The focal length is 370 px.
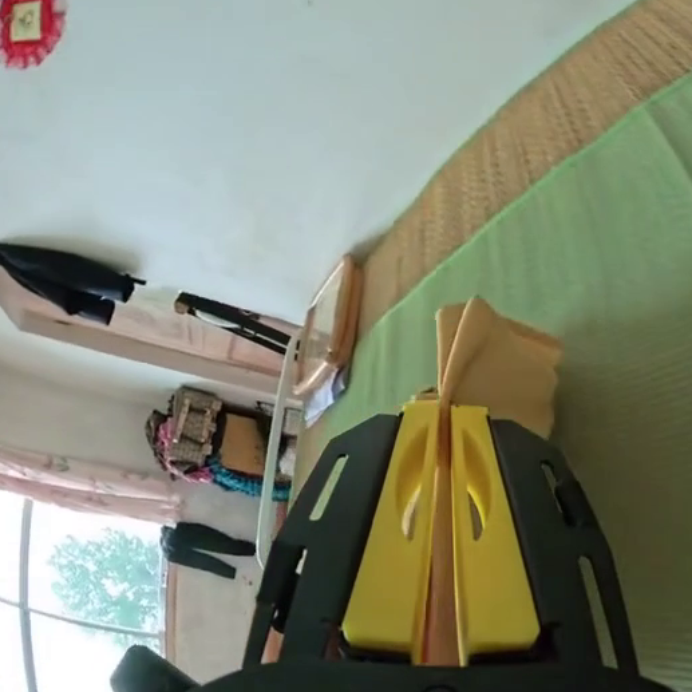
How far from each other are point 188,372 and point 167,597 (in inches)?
91.82

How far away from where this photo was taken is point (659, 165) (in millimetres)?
307

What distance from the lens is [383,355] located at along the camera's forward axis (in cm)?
89.4

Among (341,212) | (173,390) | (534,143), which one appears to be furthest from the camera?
(173,390)

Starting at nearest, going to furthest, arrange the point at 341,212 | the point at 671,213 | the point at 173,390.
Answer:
the point at 671,213 → the point at 341,212 → the point at 173,390

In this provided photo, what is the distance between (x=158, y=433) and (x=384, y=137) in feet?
9.31

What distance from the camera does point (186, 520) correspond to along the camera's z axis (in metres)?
3.21

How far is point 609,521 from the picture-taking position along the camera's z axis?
0.26m

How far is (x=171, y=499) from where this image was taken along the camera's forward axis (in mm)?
3192

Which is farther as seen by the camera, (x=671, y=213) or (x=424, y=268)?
(x=424, y=268)

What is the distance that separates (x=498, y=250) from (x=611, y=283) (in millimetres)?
242

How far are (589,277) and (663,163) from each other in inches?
6.68

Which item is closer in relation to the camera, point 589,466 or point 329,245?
point 589,466

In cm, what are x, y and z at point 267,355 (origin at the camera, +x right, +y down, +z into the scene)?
(-50.1, 5.0, 238.8)

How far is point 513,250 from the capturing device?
53.2cm

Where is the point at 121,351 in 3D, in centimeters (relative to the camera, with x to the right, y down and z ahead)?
(-159.1, -2.0, 246.7)

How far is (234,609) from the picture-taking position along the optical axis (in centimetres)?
311.1

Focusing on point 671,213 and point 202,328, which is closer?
point 671,213

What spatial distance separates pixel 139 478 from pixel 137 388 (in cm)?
83.0

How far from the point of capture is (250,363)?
2.58m

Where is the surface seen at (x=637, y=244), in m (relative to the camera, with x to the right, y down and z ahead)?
(0.305, -0.127, 0.320)

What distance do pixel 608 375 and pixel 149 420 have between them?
3327 millimetres

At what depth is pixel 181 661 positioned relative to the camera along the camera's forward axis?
107.82 inches
